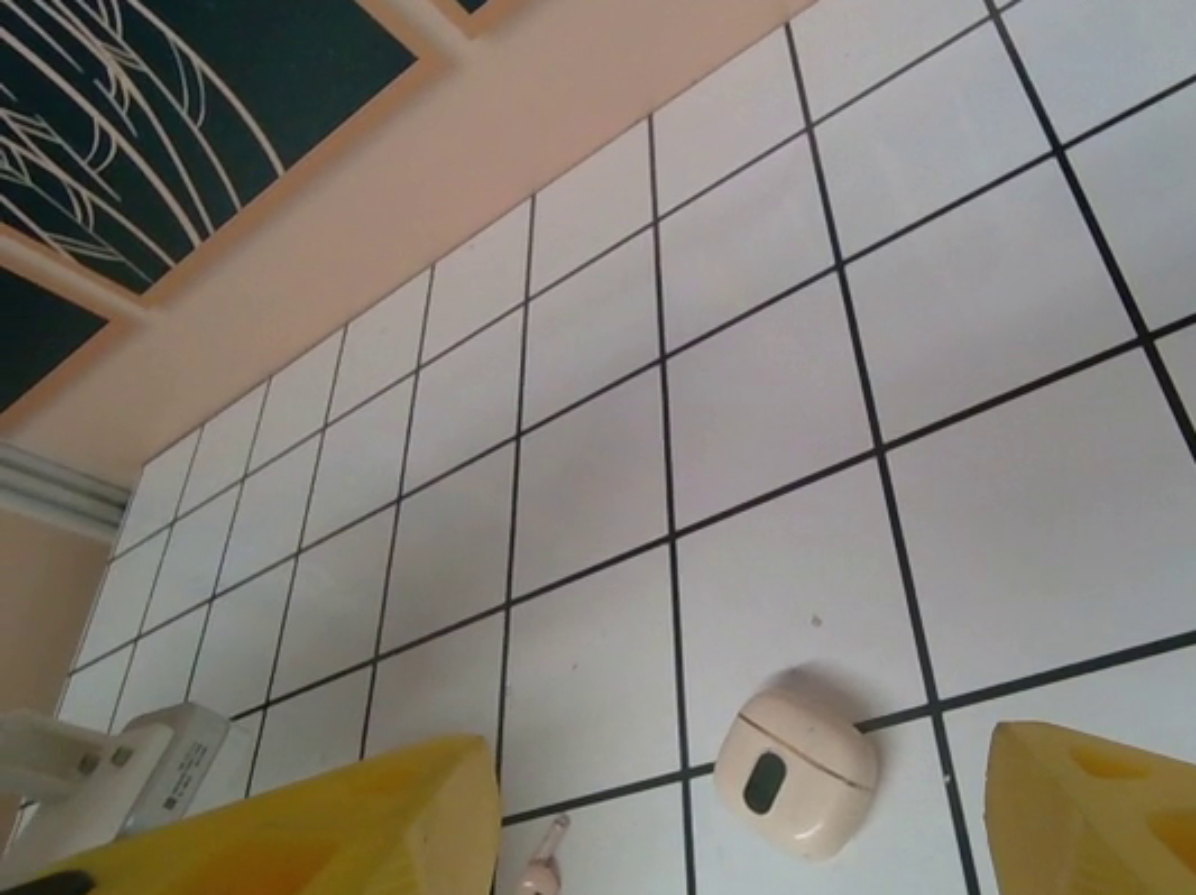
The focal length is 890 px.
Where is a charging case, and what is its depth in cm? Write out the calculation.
Position in the image: (795, 770)
Edge pixels: (725, 740), (867, 811)
Span in the image = sqrt((867 - 725)^2 + (811 - 740)^2) = 159 px
Real span: about 5.2 cm
Depth = focal length * real span / span in the image = 890 * 5.2 / 159 = 29.1 cm
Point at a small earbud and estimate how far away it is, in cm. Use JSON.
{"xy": [541, 882], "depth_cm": 33.5}
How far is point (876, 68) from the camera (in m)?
0.441
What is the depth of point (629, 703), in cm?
35.6
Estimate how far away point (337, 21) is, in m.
0.491
